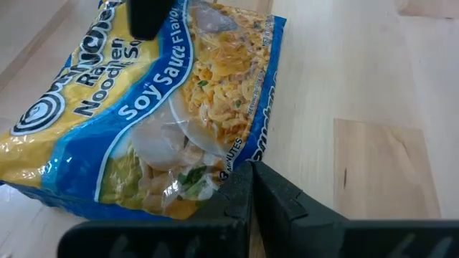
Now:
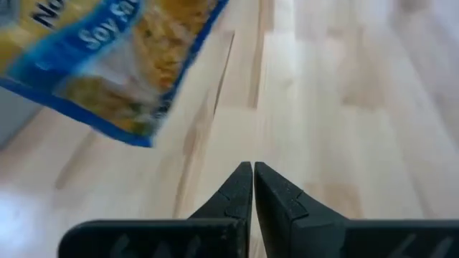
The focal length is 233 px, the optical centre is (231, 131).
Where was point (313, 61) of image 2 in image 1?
out of view
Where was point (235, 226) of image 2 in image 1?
on the gripper
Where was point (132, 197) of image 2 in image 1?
hidden
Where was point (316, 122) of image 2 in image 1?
[366, 12]
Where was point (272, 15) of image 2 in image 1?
out of view
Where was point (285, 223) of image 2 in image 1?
on the gripper
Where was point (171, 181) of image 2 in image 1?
hidden
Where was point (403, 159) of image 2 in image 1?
out of view
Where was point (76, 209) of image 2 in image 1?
out of view
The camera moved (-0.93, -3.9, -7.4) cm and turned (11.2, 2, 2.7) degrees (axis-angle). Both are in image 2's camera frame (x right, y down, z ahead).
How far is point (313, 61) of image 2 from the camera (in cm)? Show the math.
In image 1: out of view, so can't triangulate
Depth: about 28.8 cm
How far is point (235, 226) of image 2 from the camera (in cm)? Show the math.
In image 1: it moves with the camera, so can't triangulate
Depth: about 3.5 cm
